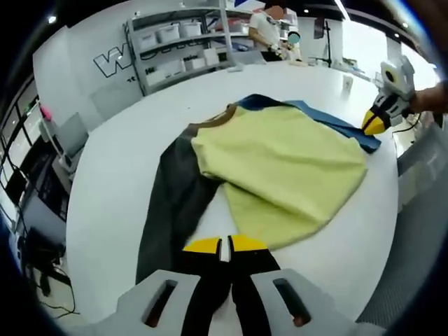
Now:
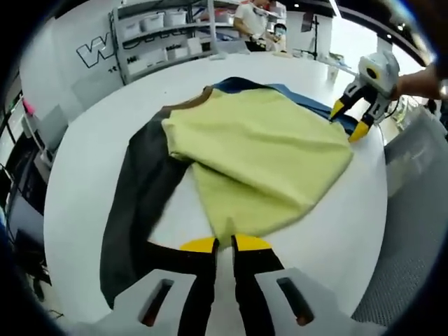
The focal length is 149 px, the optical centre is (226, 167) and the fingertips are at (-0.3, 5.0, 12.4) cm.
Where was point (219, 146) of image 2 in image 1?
[246, 166]
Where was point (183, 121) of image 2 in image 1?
[211, 141]
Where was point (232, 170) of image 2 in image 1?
[259, 189]
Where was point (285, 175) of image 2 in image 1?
[305, 193]
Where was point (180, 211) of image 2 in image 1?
[213, 228]
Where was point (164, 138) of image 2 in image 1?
[195, 158]
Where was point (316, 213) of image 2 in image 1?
[331, 227]
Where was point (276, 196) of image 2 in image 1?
[297, 213]
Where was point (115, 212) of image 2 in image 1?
[151, 226]
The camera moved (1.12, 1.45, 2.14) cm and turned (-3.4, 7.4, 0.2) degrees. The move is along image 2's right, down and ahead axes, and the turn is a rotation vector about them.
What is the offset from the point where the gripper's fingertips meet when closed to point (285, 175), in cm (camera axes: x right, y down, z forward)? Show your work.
In image 1: (305, 193)
Lens distortion: too large to triangulate
Depth ≈ 16.2 cm
Right of the camera ≈ 6.7 cm
Down from the camera ≈ 0.9 cm
From the fingertips = (right, down, depth) - fingertips = (6.7, 0.9, 16.2) - (-0.3, 5.0, 12.4) = (7.0, -4.1, 3.8) cm
Is that point where the fingertips would close? no
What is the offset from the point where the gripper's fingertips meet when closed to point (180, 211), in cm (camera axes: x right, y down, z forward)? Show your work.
In image 1: (213, 228)
Lens distortion: too large to triangulate
Depth ≈ 14.6 cm
Right of the camera ≈ -4.8 cm
Down from the camera ≈ 4.6 cm
From the fingertips = (right, down, depth) - fingertips = (-4.8, 4.6, 14.6) - (-0.3, 5.0, 12.4) = (-4.5, -0.4, 2.2) cm
Is that point where the fingertips would close? no
